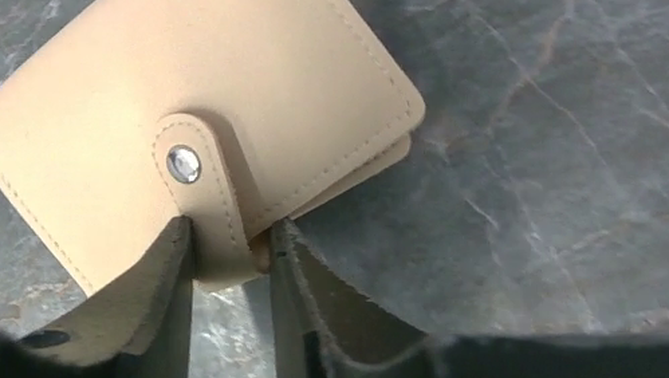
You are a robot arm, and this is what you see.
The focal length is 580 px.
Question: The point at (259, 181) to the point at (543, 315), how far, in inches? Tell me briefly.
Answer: Close to 2.9 inches.

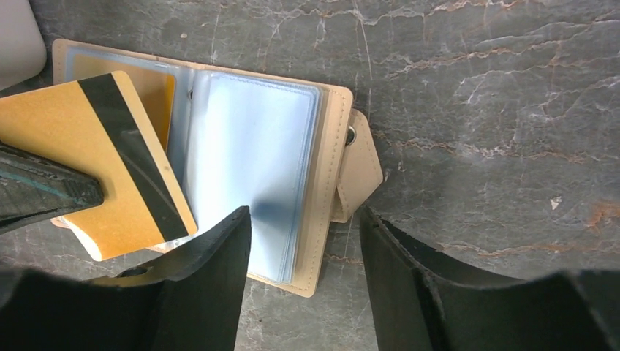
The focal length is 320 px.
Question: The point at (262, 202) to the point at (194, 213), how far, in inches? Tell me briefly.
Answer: Close to 1.5 inches.

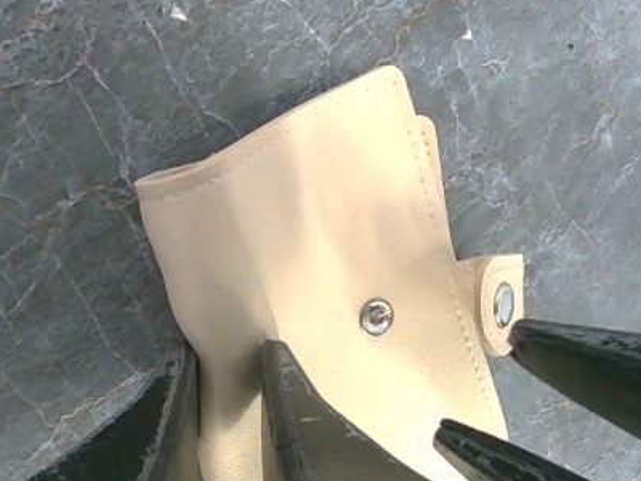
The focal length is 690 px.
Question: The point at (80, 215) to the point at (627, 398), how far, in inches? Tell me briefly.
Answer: Close to 4.1 inches.

